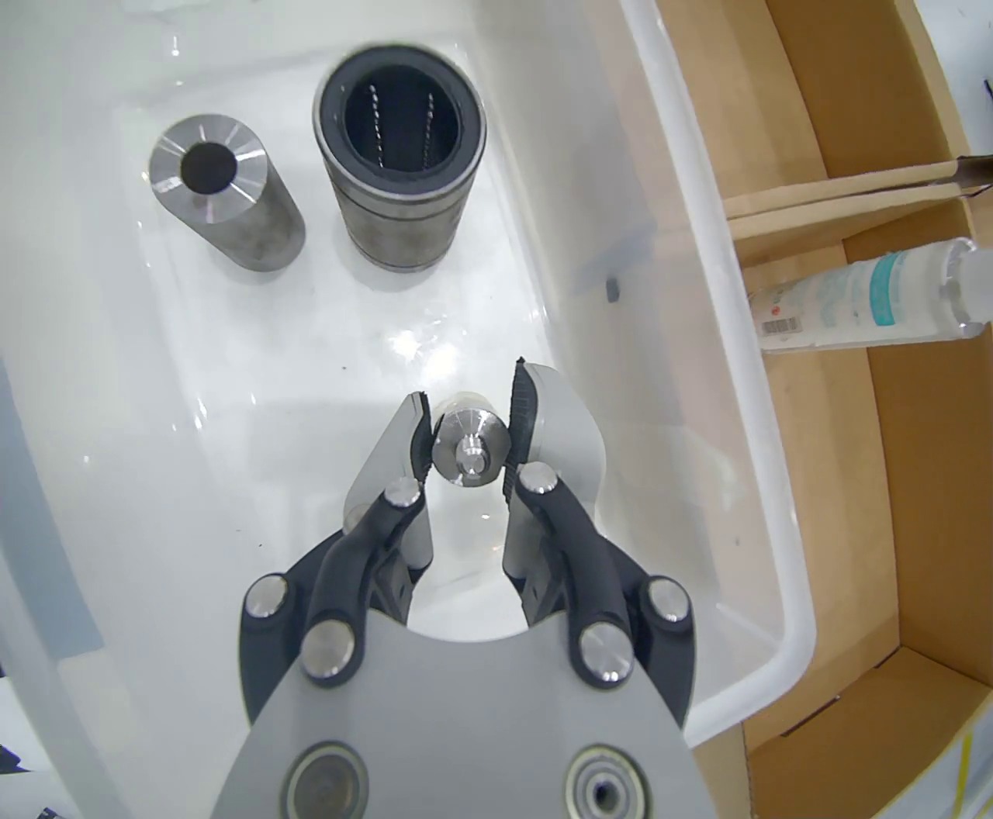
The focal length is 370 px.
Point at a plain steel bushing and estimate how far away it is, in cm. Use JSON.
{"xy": [226, 203], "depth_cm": 11.7}
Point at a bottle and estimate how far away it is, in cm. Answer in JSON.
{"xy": [852, 297], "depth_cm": 15.2}
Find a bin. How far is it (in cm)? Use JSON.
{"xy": [745, 433], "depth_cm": 10.1}
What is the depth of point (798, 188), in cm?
14.2
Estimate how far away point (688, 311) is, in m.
0.108
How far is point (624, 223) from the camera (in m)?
0.123
